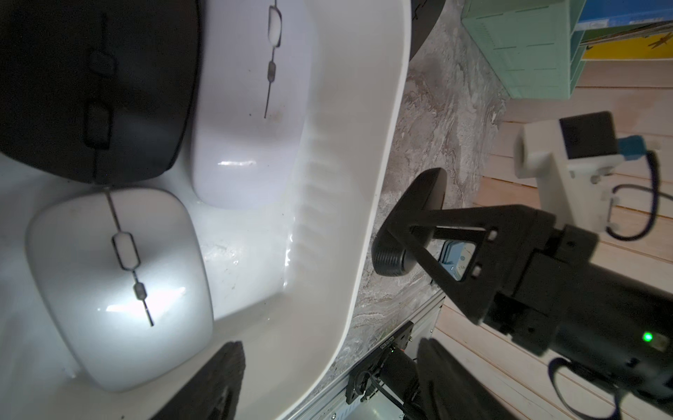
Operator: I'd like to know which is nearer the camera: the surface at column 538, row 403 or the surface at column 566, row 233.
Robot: surface at column 566, row 233
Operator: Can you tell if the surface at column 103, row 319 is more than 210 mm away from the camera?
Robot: no
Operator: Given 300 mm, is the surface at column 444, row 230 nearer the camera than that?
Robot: yes
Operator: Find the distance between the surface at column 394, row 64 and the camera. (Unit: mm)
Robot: 116
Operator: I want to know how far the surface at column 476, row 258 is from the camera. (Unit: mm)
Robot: 135
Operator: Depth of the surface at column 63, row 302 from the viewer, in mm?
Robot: 93
